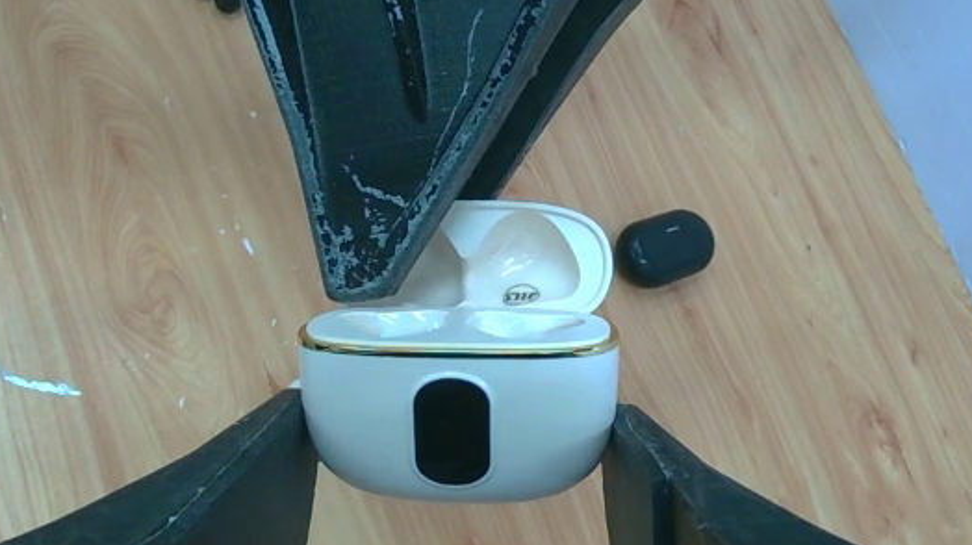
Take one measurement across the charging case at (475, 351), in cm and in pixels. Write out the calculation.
Real size ≈ 5.1 cm
Opposite edges: (301, 351), (616, 351)
Size in the image = 616 - 301 = 315 px
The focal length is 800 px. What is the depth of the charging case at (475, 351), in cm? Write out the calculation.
Depth = focal length * real size / size in the image = 800 * 5.1 / 315 = 13.0 cm
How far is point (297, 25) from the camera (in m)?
0.129
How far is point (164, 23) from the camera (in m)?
0.387
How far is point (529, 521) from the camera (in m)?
0.392
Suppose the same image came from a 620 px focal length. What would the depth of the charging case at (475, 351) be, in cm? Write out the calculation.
Depth = focal length * real size / size in the image = 620 * 5.1 / 315 = 10.0 cm
